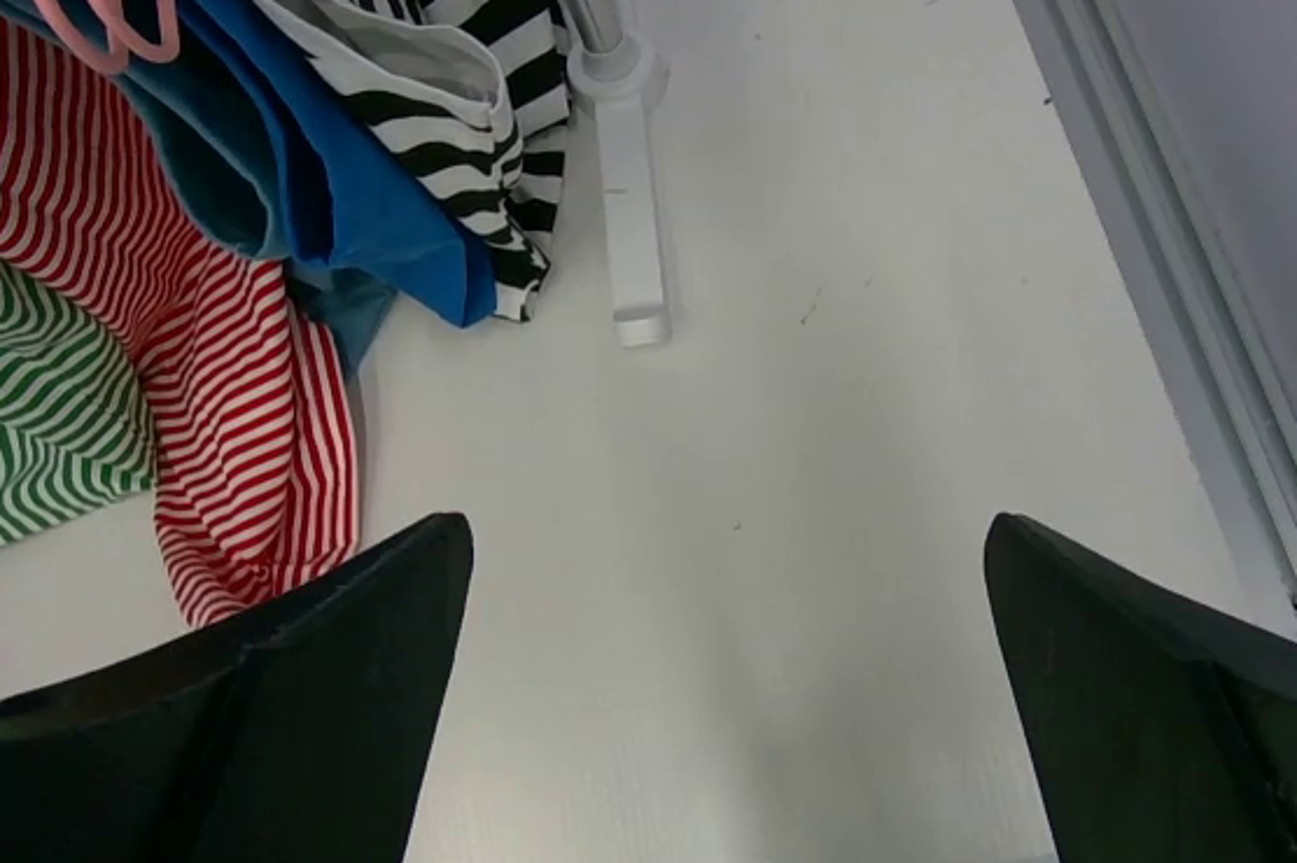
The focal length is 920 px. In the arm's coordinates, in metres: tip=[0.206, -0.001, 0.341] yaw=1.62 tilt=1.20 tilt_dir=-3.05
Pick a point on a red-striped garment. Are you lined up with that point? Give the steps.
Red-striped garment: at (241, 379)
Going straight down, the gripper lands at: (802, 664)
Gap right in the image ≈ -0.291 m
Gap up in the image ≈ 0.146 m
Image right, in the arm's axes = (cos(yaw), sin(yaw)) = (cos(1.62), sin(1.62)) = (-0.049, 0.999)
Image up, in the arm's axes = (-sin(yaw), cos(yaw)) = (-0.999, -0.049)
Move = gap right · image right + gap up · image up = -0.291 · (-0.049, 0.999) + 0.146 · (-0.999, -0.049) = (-0.132, -0.298) m
New position = tip + move = (0.206, -0.001) + (-0.132, -0.298) = (0.074, -0.299) m
Length of the move = √((-0.132)² + (-0.298)²) = 0.326 m
Lined up (within 0.02 m)? 0.326 ≥ 0.02, so no
